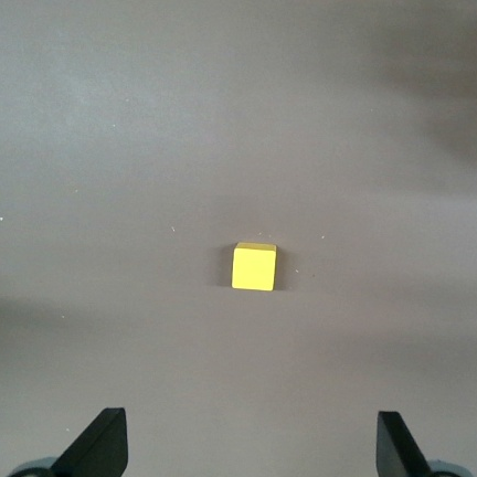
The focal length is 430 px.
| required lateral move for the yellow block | left |
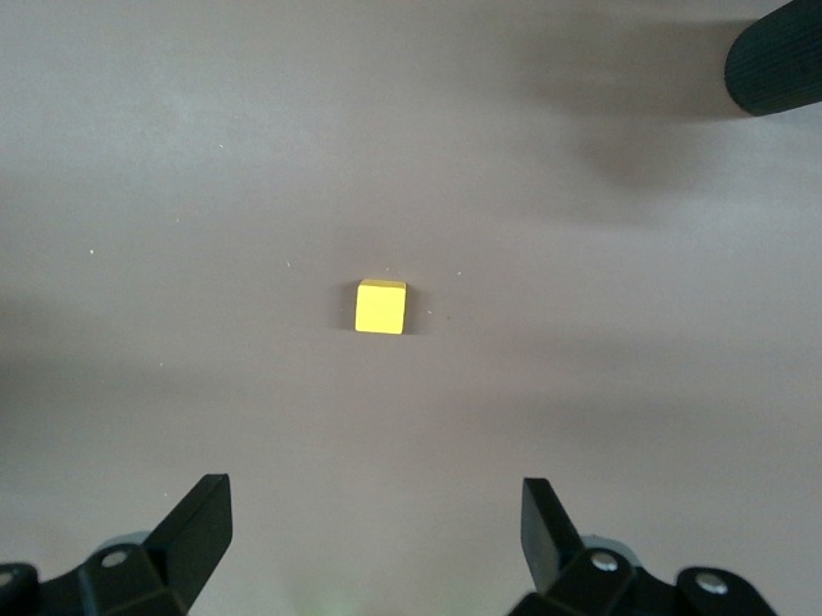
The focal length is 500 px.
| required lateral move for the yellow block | left |
